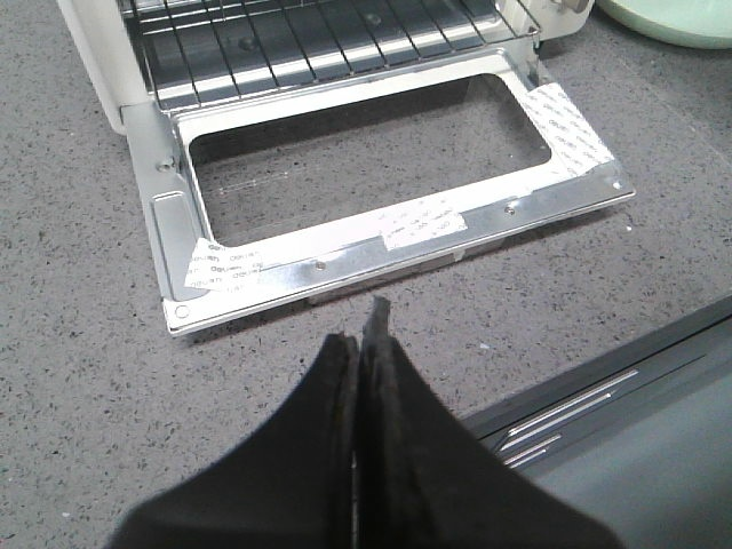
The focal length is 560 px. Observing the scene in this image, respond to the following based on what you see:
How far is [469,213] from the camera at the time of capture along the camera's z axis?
0.331 m

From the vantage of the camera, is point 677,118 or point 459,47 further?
point 677,118

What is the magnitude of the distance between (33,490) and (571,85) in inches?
17.49

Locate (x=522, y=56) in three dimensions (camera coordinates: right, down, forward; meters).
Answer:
(0.111, -0.138, 0.405)

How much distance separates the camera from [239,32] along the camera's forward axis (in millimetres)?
400

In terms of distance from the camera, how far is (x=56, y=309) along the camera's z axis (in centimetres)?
32.1

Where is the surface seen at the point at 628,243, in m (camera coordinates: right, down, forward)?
(0.170, -0.004, 0.366)

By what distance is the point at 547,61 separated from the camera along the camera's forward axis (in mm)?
466

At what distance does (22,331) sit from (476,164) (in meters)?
0.301

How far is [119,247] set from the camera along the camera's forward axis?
0.347 m

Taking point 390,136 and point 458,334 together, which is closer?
point 458,334

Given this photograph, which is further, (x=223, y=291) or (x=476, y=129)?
(x=476, y=129)

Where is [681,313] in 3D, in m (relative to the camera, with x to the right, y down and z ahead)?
(0.188, 0.039, 0.339)

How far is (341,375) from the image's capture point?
0.329 ft

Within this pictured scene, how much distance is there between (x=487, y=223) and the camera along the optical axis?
0.328 meters

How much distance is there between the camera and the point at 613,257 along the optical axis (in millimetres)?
360

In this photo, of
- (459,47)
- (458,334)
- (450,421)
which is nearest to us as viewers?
(450,421)

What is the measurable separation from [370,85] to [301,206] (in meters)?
0.096

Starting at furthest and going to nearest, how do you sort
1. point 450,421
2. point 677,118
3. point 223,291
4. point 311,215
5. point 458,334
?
point 677,118 > point 311,215 > point 458,334 > point 223,291 > point 450,421

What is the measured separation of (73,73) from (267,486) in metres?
0.453

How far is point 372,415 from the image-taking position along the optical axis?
99 millimetres

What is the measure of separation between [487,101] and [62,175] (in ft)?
0.988

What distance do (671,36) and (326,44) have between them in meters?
0.290
